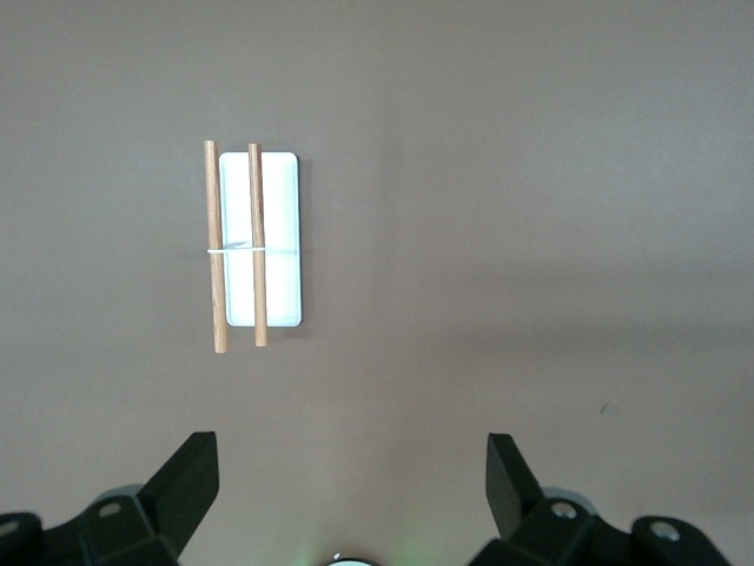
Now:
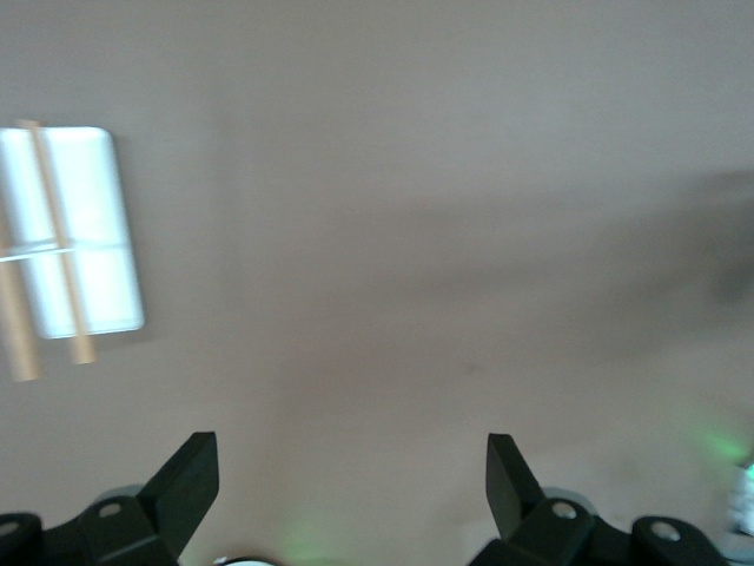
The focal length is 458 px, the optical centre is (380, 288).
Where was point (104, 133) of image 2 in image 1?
[294, 158]
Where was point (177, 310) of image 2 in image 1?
[330, 314]
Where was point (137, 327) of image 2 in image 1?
[295, 324]
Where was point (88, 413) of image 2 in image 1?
[246, 395]
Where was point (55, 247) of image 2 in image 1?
[252, 245]
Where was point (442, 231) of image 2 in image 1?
[585, 265]
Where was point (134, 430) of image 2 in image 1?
[280, 417]
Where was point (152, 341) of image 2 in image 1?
[307, 339]
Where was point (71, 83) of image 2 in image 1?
[276, 117]
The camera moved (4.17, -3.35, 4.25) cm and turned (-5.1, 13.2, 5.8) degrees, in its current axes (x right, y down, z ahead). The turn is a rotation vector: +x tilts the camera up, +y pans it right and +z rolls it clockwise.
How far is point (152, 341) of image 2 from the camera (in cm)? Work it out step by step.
Match in image 1: (307, 339)
Lens distortion: small
Corrected for the turn = (307, 339) rotated by (5.1, -13.2, -5.8) degrees = (198, 313)
Disparity in x = 198 - 152 = 46 px
Pixels from centre = 198 - 380 = -182 px
Depth = (focal length * move right - pixels from centre * move ahead) / disparity = (458 * 4.17 - (-182) * 4.25) / 46 = (1909.86 - (-773.5)) / 46 = 2683.36 / 46 = 58.3 cm
